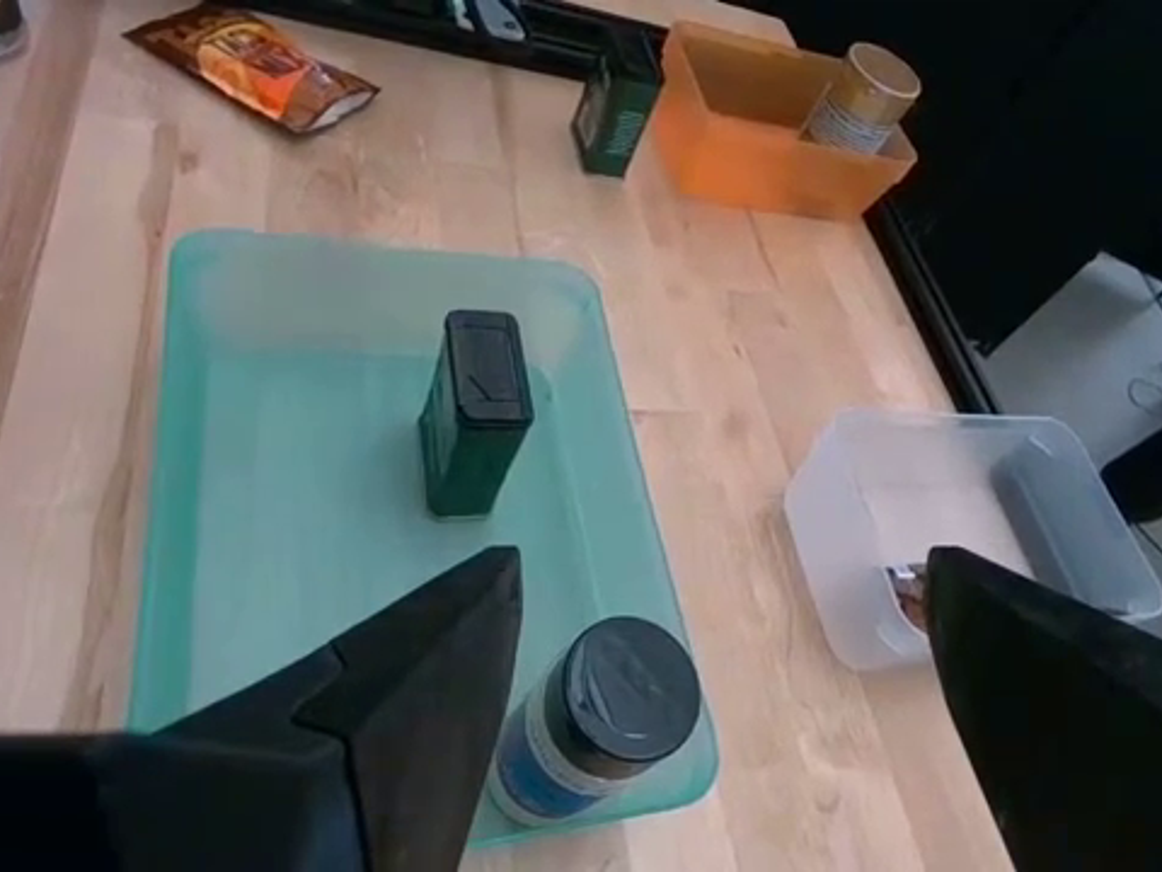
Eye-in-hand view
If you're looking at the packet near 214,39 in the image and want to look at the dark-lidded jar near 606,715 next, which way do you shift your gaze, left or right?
right
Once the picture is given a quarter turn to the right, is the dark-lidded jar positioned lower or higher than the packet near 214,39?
lower
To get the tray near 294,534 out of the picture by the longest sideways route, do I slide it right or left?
right
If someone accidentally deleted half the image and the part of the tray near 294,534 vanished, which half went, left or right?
left
